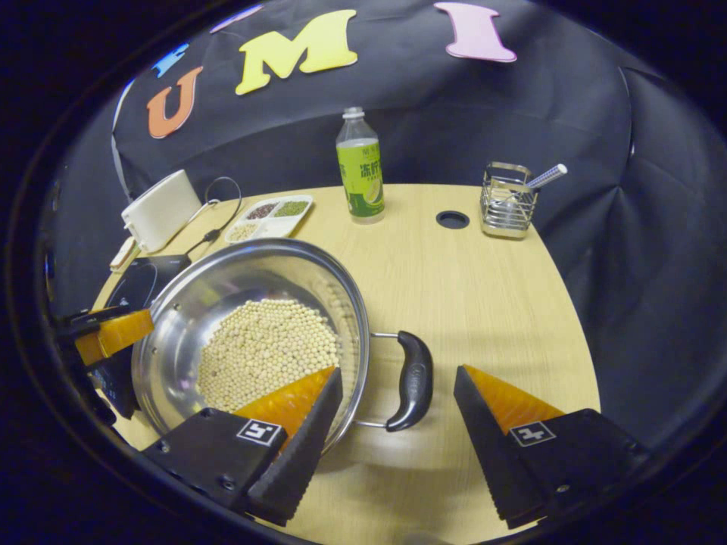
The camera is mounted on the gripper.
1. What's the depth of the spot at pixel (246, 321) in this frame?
Roughly 26.6 cm
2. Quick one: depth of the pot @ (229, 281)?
Roughly 27.2 cm
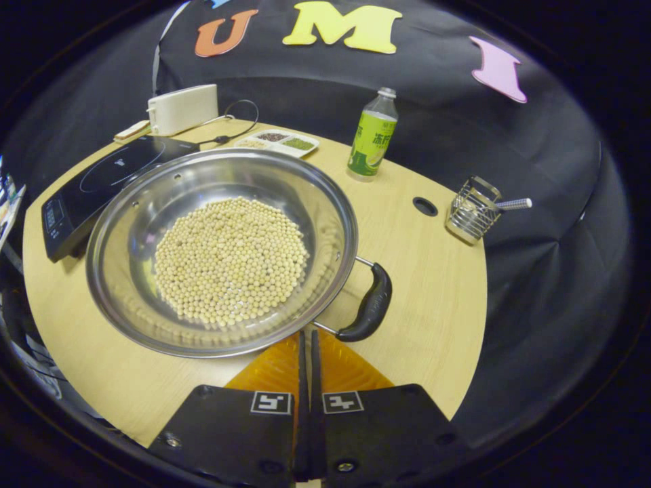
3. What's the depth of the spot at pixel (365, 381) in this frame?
Roughly 8.4 cm
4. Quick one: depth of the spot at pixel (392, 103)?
Roughly 28.5 cm
